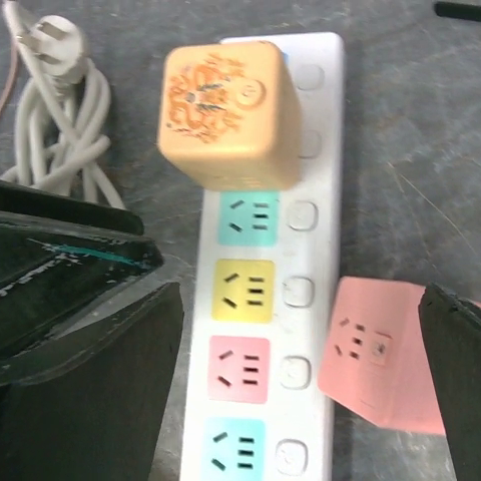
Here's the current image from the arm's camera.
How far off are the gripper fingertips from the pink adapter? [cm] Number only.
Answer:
6.8
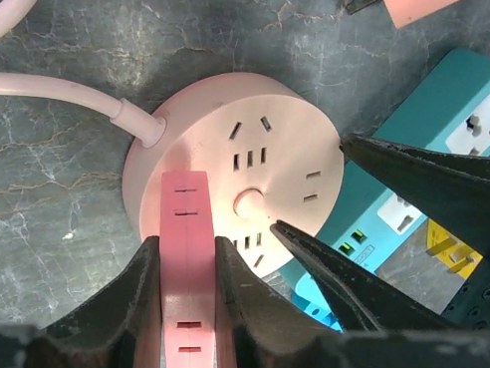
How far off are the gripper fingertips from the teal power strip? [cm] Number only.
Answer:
16.0
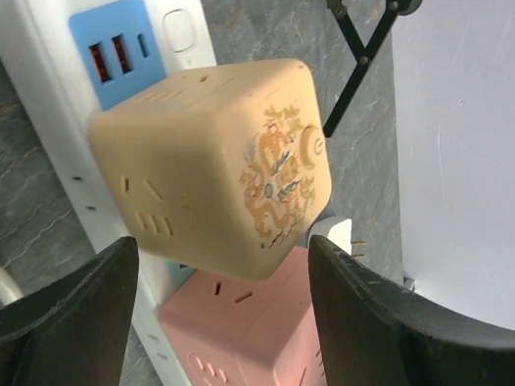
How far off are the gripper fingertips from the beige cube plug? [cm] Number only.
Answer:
5.2
